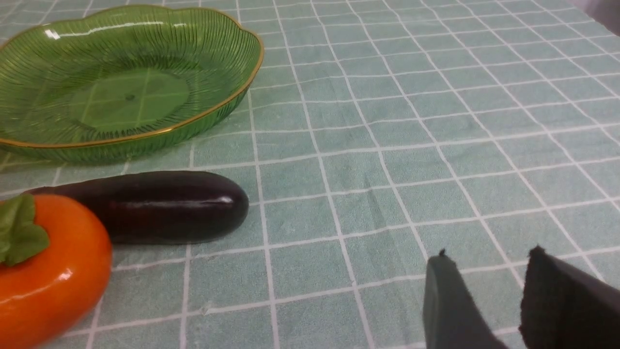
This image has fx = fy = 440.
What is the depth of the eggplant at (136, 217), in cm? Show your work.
Real size ≈ 4.4 cm
Edge pixels: (136, 173), (136, 244)
Size in the image = 244 - 173 = 71 px
Depth = focal length · real size / size in the image = 440 · 4.4 / 71 = 27.3 cm
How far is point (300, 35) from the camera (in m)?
0.513
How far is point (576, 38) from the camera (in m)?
0.508
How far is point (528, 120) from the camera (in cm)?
38.4
